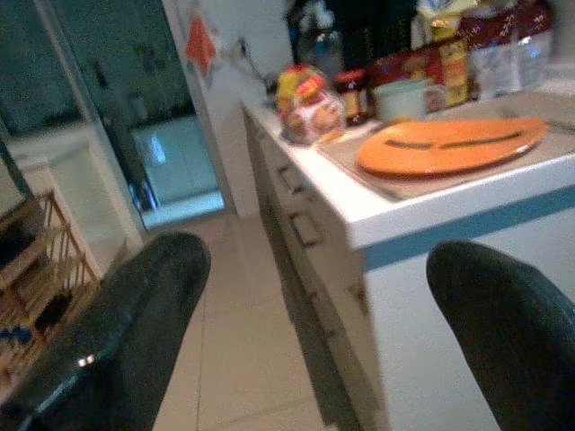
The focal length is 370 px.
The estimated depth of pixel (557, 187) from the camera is 41.9 cm.
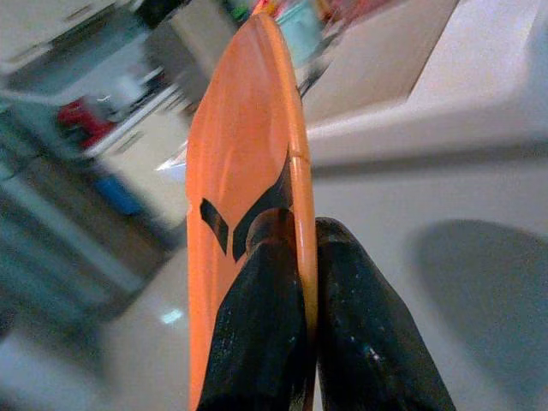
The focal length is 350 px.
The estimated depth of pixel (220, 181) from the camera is 19.5 cm.
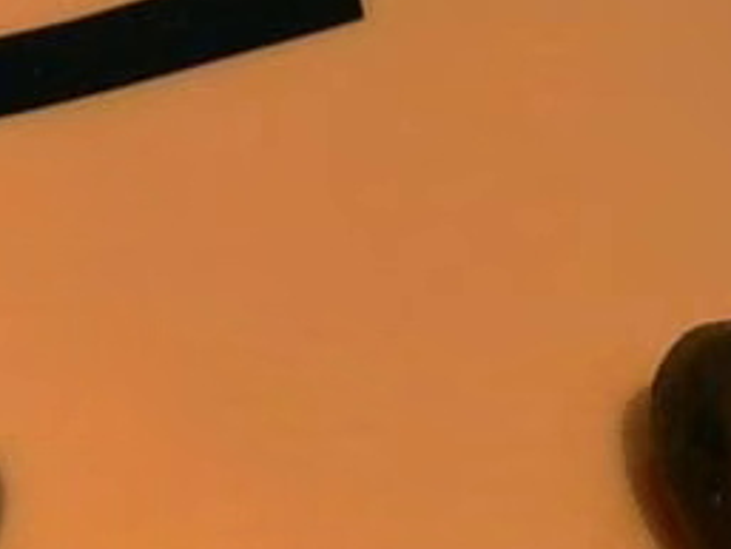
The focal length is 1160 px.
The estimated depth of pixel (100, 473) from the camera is 10.9 cm.
